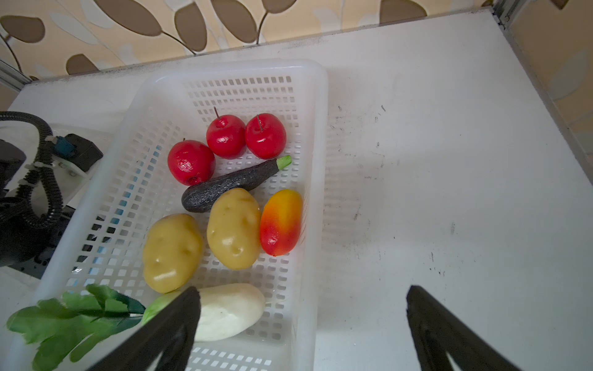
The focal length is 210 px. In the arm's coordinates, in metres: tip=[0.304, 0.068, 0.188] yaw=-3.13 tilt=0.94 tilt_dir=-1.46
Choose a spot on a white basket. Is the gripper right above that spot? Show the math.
White basket: at (134, 192)
Going straight down, the gripper lands at: (315, 295)
Offset right in the image ≈ -0.232 m
Offset up in the image ≈ 0.112 m
Image right, in the arm's axes = (cos(yaw), sin(yaw)) = (cos(-3.13), sin(-3.13)) = (-1.000, -0.012)
Image up, in the arm's axes = (-sin(yaw), cos(yaw)) = (0.012, -1.000)
Move = offset right · image right + offset up · image up = -0.232 · (-1.000, -0.012) + 0.112 · (0.012, -1.000) = (0.233, -0.109) m
Goal = tip + move = (0.304, 0.068) + (0.233, -0.109) = (0.537, -0.041) m
Distance to move = √(0.233² + (-0.109)²) = 0.257 m
Lined up (within 0.02 m)? 0.257 ≥ 0.02, so no
